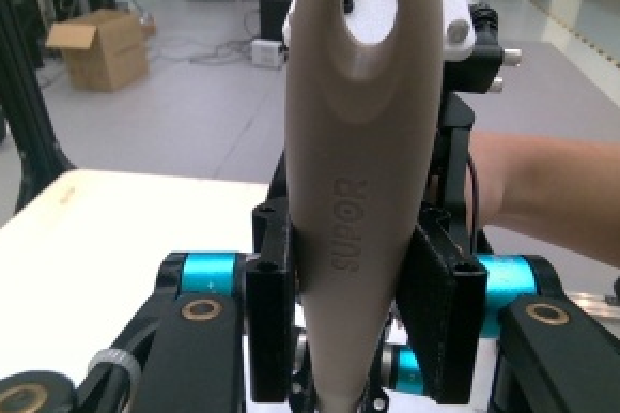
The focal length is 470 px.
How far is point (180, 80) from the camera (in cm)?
289.2
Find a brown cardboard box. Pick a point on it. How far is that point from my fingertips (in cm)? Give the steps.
Where the fingertips would meet: at (341, 244), depth ≈ 11.4 cm
Brown cardboard box: at (99, 39), depth ≈ 252.0 cm
Forward = object depth - fingertip depth = 252.0 - 11.4 = 240.6 cm
Right of the fingertips ≈ -111.5 cm
Down from the fingertips ≈ -95.9 cm
Distance = √(forward² + right² + down²) = √(240.6² + (-111.5)² + (-95.9)²) = 282.0 cm
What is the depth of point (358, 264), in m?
0.091
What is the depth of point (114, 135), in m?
2.240
